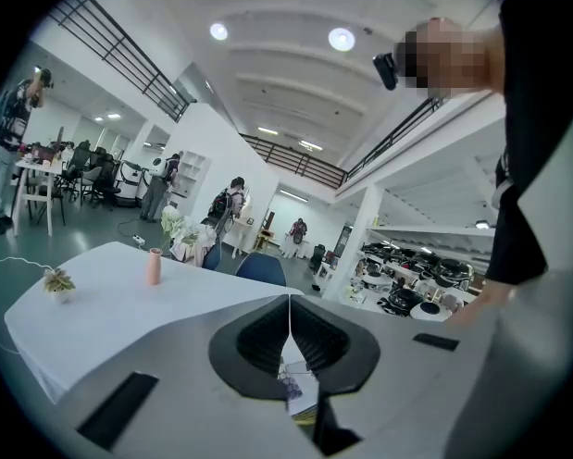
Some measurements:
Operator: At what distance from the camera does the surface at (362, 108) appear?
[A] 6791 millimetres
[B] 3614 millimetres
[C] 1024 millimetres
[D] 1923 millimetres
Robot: [B]
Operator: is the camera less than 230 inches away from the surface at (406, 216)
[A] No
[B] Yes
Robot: [B]
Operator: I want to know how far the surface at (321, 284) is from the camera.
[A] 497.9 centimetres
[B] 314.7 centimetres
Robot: [B]
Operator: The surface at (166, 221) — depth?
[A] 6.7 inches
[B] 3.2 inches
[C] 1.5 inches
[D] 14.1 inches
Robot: [D]
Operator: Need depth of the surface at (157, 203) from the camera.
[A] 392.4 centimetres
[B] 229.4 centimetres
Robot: [B]
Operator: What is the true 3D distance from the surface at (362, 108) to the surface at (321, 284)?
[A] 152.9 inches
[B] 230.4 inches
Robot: [B]
